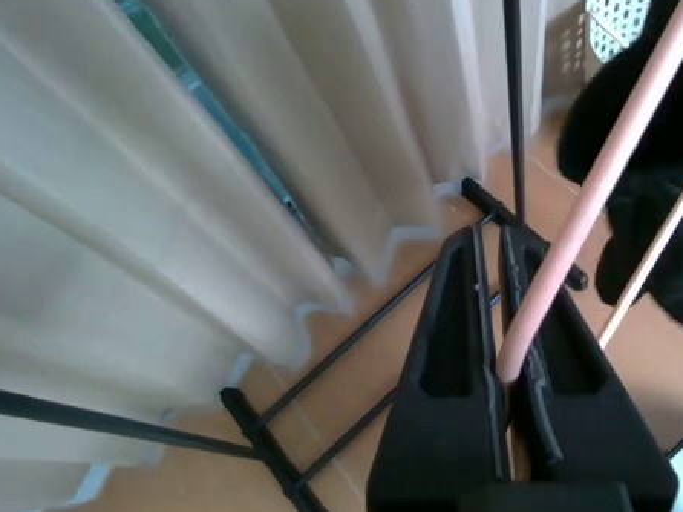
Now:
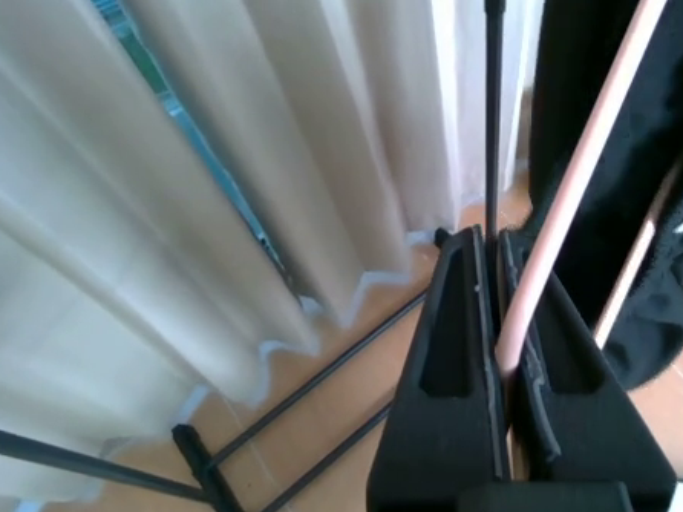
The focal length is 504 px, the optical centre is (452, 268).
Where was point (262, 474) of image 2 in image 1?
[308, 431]
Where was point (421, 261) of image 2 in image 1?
[450, 213]
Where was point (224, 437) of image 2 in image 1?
[269, 398]
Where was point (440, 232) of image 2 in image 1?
[467, 182]
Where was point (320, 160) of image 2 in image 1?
[337, 114]
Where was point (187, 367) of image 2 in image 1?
[230, 335]
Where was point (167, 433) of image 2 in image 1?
[216, 397]
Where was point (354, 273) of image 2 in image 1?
[383, 230]
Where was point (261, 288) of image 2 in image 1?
[290, 251]
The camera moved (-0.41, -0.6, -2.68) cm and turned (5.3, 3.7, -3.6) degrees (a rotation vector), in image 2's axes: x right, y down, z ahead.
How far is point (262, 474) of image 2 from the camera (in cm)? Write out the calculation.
In image 1: (308, 431)
Lens distortion: small
Corrected for the turn = (308, 431) rotated by (-5.3, -3.7, 3.6) degrees = (254, 477)
Disparity in x = 254 − 262 = -8 px, too small to triangulate
Estimated depth ≈ 108.6 cm
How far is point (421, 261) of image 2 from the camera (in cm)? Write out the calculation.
In image 1: (450, 213)
Lens distortion: small
Corrected for the turn = (450, 213) rotated by (-5.3, -3.7, 3.6) degrees = (419, 259)
Disparity in x = 419 − 421 = -2 px, too small to triangulate
Estimated depth ≈ 134.1 cm
